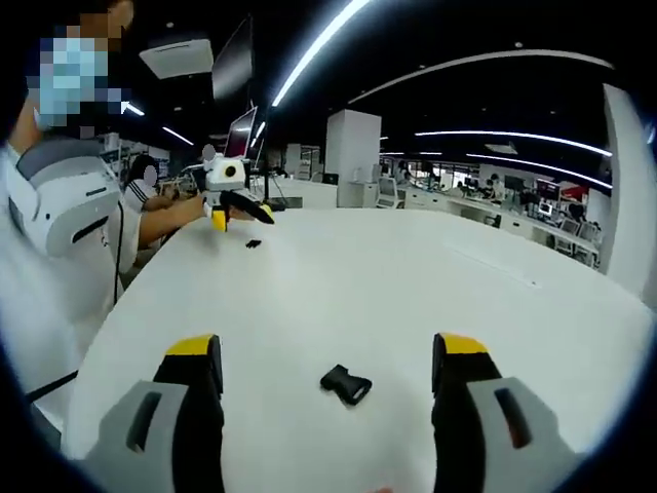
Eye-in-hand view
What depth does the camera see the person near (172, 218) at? 0.43 m
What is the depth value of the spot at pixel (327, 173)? 5.29 m
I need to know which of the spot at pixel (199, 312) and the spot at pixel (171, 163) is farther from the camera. The spot at pixel (171, 163)
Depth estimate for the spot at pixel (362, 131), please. 4.71 m
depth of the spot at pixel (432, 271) 0.32 m
